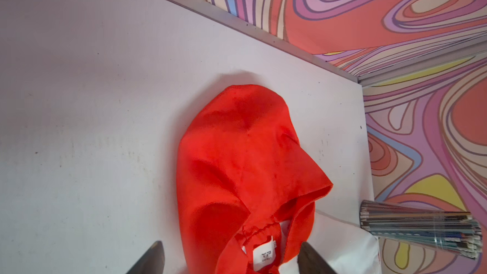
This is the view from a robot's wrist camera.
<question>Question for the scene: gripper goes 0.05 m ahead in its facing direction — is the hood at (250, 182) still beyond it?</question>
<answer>Yes</answer>
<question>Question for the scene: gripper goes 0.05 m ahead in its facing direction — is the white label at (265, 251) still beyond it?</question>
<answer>Yes</answer>
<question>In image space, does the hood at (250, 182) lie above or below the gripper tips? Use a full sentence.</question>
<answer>In the photo, the hood at (250, 182) is above the gripper tips.</answer>
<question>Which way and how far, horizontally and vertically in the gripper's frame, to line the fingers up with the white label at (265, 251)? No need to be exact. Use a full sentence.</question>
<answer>The alignment correction needed for the white label at (265, 251) in the gripper frame is 5 cm to the right and 14 cm down.</answer>
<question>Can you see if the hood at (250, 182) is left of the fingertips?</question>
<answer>No</answer>
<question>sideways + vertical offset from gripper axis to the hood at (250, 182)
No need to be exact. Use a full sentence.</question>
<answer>The in-plane displacement from the gripper axis to the hood at (250, 182) amounts to 3 cm to the right and 5 cm down.</answer>
